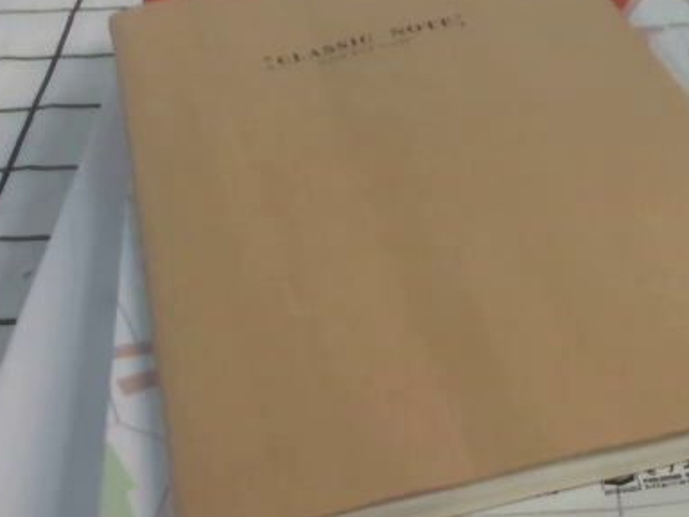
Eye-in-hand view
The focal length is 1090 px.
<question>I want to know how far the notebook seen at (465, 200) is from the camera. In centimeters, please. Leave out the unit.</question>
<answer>28.7</answer>
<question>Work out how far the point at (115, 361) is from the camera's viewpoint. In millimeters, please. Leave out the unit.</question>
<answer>275</answer>
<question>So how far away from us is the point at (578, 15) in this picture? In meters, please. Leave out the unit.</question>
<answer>0.353</answer>
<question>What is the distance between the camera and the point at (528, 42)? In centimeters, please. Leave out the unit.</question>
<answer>34.4</answer>
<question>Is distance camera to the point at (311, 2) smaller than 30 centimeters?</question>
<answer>no</answer>
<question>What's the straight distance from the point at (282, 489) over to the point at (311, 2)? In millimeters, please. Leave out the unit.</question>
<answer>208</answer>
